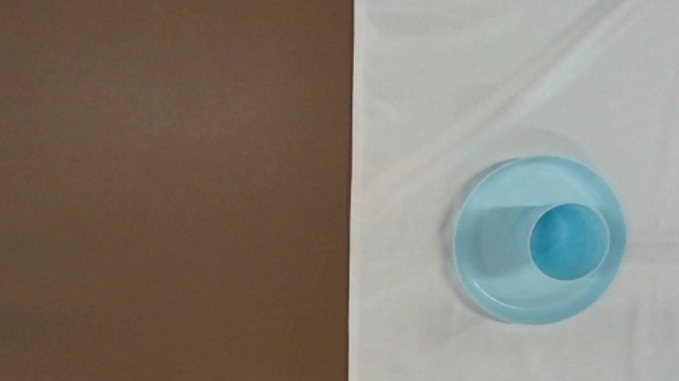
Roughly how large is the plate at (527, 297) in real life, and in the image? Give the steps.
Real span: about 18.7 cm
Edges: (453, 240), (625, 240)
Apparent span = 625 - 453 = 172 px
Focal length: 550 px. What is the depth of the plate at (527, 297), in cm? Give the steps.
Distance from the camera = focal length * real span / apparent span = 550 * 18.7 / 172 = 59.8 cm
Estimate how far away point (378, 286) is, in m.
0.62
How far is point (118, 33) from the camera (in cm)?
58.3
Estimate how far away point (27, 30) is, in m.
0.59
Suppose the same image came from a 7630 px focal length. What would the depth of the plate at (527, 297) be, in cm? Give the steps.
Distance from the camera = focal length * real span / apparent span = 7630 * 18.7 / 172 = 829.5 cm
